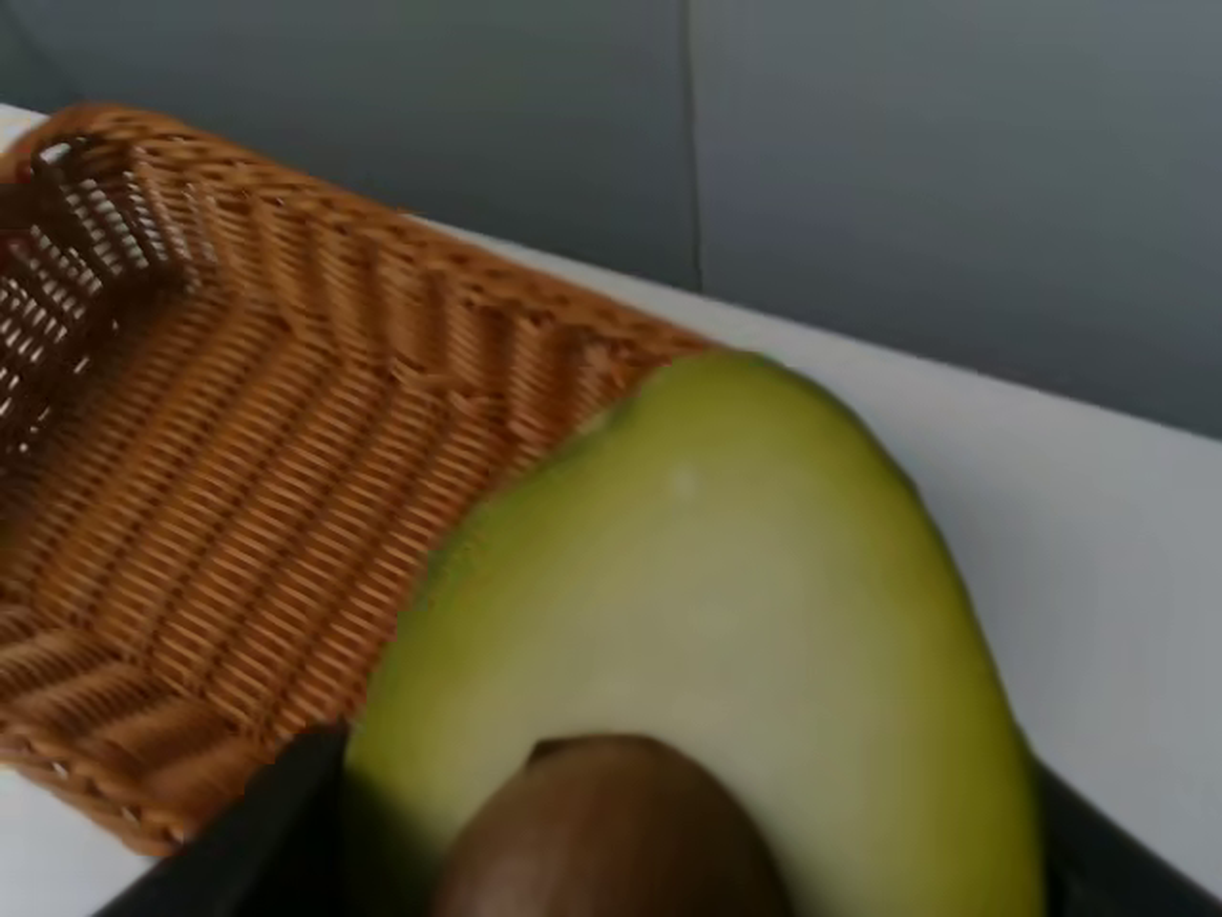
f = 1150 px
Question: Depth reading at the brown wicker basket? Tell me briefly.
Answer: Along the camera's viewing axis, the brown wicker basket is 16.7 inches out.

